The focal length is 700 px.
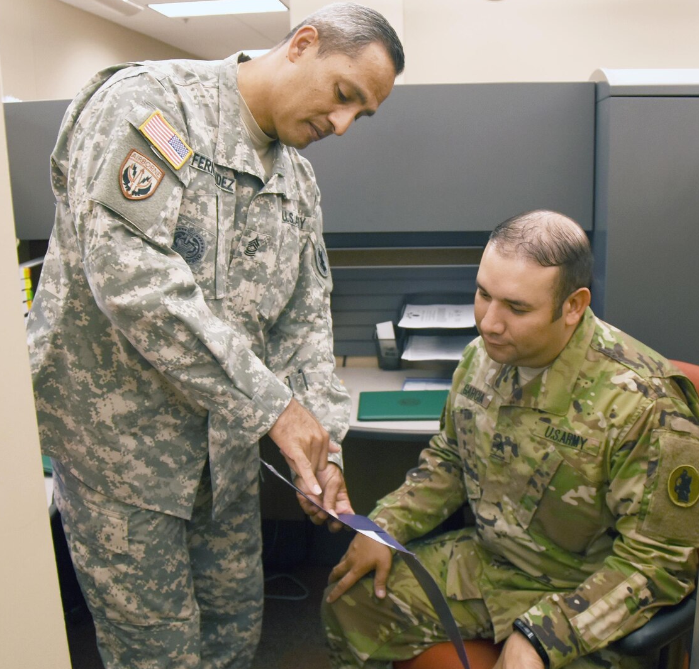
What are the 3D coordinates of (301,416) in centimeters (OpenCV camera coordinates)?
(-7, 12, 99)

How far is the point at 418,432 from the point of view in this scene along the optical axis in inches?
61.1

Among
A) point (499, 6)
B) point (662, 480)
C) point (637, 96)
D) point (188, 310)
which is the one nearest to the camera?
point (188, 310)

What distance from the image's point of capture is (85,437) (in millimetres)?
1072

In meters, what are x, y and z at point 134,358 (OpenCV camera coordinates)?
(-0.32, 0.04, 1.04)

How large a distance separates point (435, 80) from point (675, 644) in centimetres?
230

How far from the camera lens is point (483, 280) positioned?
3.81 feet

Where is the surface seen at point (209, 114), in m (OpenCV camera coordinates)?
(-0.22, -0.34, 1.08)

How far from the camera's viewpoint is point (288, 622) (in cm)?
204

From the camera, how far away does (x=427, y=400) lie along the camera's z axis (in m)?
1.73

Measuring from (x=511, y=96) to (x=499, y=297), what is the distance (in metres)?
0.79

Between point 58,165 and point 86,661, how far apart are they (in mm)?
1441

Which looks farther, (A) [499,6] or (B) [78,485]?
(A) [499,6]

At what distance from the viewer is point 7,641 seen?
0.48 meters

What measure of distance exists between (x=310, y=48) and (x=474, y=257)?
3.59ft

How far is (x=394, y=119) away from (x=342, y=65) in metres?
0.75

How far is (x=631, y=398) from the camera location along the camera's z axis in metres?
1.10

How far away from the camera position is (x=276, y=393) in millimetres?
960

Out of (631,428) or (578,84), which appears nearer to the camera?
(631,428)

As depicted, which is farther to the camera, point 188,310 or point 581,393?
point 581,393

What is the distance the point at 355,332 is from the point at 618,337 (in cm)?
100

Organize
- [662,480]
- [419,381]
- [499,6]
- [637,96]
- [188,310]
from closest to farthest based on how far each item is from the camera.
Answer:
[188,310] < [662,480] < [637,96] < [419,381] < [499,6]

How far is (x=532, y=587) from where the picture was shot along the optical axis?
1.19 meters
